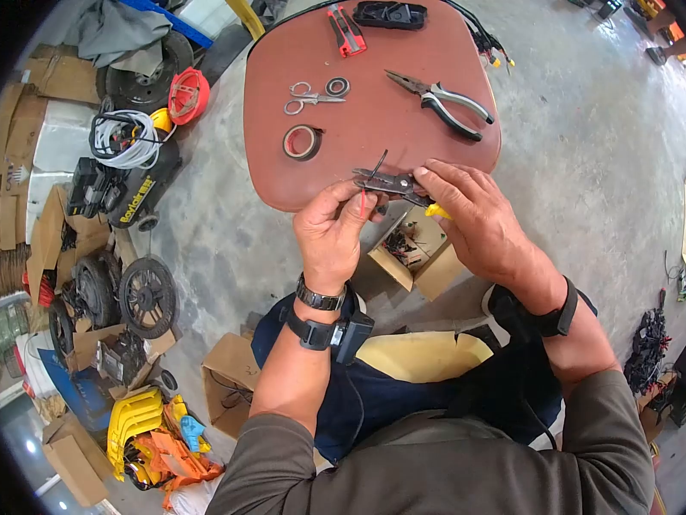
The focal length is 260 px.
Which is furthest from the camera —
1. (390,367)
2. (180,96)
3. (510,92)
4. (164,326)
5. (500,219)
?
(164,326)

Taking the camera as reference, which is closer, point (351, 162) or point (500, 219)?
point (500, 219)

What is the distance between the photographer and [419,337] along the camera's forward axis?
567 millimetres

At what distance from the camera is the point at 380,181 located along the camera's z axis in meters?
0.243

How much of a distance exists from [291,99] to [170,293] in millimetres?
1077

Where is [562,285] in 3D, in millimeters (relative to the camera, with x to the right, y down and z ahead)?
(239, 30, 213)

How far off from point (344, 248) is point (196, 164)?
1002 mm

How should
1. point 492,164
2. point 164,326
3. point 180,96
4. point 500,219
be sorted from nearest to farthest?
point 500,219 < point 492,164 < point 180,96 < point 164,326

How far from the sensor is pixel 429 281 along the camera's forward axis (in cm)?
66.9

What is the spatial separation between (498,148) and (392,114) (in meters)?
0.151

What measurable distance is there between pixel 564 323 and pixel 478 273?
0.119 metres

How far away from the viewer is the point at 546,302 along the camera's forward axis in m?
0.212

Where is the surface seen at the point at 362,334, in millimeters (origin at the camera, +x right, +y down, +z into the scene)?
(24, 95, 318)

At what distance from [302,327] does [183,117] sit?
107.1 centimetres

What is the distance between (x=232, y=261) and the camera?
3.117 ft

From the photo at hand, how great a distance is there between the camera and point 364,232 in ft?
2.634

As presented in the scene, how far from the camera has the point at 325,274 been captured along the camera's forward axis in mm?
272

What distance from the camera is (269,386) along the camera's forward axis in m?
0.301

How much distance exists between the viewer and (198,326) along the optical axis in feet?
3.475

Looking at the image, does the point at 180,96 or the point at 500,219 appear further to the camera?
the point at 180,96

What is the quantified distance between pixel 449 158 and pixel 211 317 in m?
1.092

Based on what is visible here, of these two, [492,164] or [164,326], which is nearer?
[492,164]

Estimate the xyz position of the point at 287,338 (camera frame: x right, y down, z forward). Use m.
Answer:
(-0.071, 0.100, 0.314)
